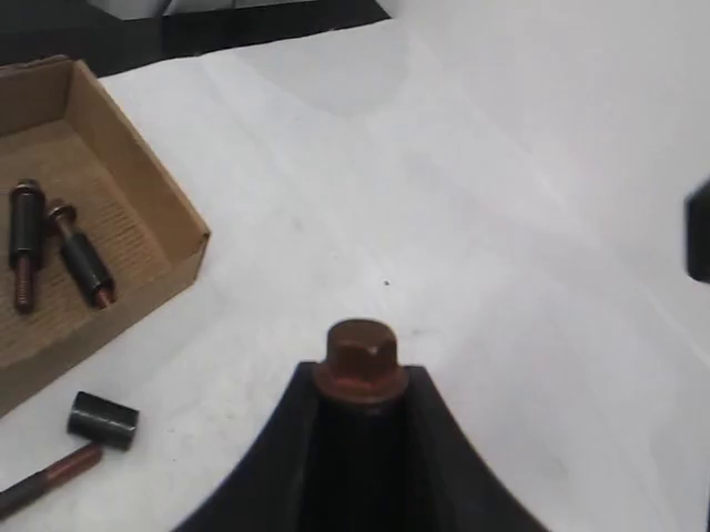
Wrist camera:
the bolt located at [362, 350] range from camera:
10 cm
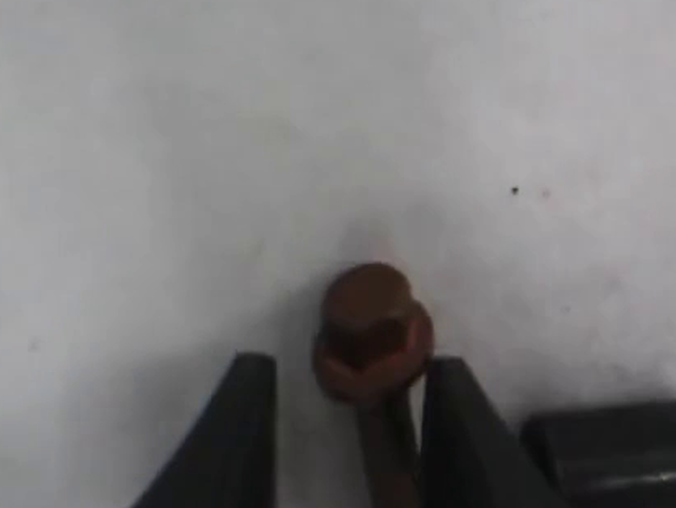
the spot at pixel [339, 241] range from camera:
13 cm
